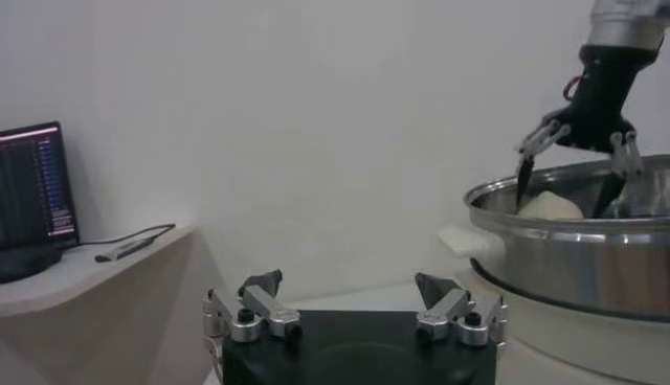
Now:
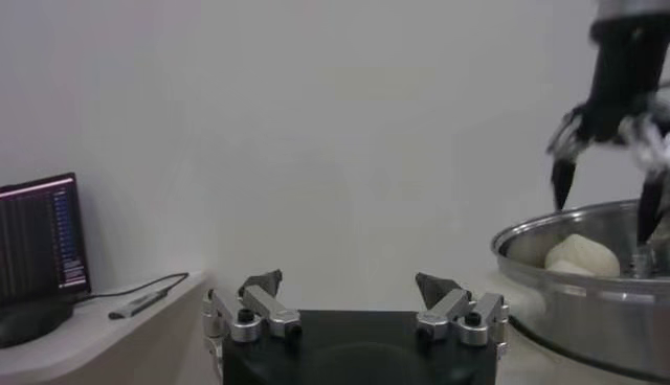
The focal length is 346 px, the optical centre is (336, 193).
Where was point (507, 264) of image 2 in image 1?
[477, 213]
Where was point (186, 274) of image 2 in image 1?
[173, 225]
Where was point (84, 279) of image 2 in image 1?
[72, 228]
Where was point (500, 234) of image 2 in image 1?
[475, 189]
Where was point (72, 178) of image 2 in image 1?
[57, 127]
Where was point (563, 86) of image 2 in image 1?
[554, 49]
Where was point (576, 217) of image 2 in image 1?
[547, 176]
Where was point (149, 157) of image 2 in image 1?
[135, 108]
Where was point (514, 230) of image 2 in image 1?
[489, 187]
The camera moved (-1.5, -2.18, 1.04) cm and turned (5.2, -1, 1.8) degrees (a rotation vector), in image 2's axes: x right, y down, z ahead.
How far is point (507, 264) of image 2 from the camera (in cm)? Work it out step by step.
In image 1: (477, 213)
Lens distortion: small
Corrected for the turn = (477, 213) rotated by (-5.2, 1, -1.8) degrees = (486, 240)
Parallax in y = 240 - 264 = -24 px
Pixels from centre = 240 - 193 = 47 px
Depth = (focal length * move down - pixels from centre * move ahead) / parallax = (346 * (-2.18) - 47 * 1.04) / (-24) = (-754.28 - 48.88) / (-24) = -803.16 / (-24) = 33.5 cm
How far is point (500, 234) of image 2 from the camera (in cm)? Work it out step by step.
In image 1: (475, 189)
Lens distortion: small
Corrected for the turn = (475, 189) rotated by (-5.2, 1, -1.8) degrees = (483, 216)
Parallax in y = 216 - 234 = -18 px
Pixels from centre = 216 - 193 = 23 px
Depth = (focal length * move down - pixels from centre * move ahead) / parallax = (346 * (-2.18) - 23 * 1.04) / (-18) = (-754.28 - 23.92) / (-18) = -778.2 / (-18) = 43.2 cm
